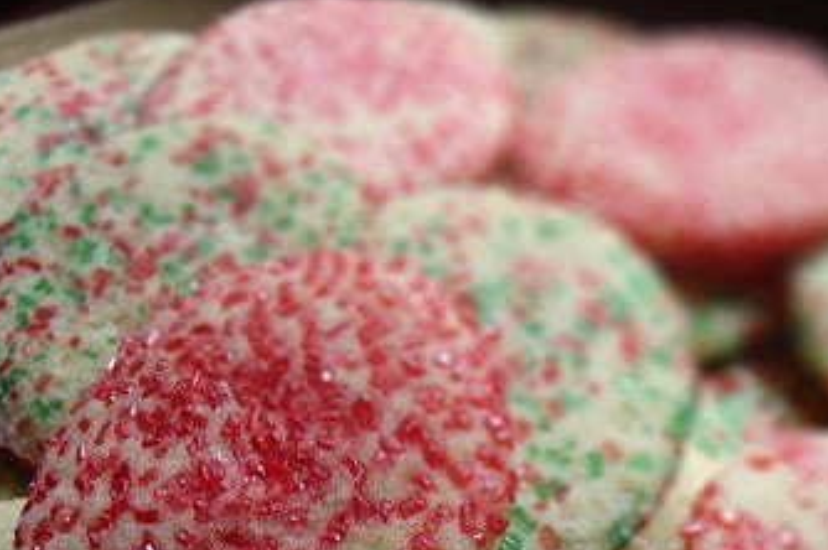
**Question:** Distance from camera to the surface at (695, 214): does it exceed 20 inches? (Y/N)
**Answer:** N

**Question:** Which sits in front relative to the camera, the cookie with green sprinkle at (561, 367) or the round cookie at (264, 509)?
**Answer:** the round cookie

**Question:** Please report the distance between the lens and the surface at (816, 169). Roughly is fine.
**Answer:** 13 inches

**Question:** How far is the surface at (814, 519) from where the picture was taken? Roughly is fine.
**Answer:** 10 inches

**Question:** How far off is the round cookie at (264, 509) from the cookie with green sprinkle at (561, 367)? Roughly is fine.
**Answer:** 2 inches

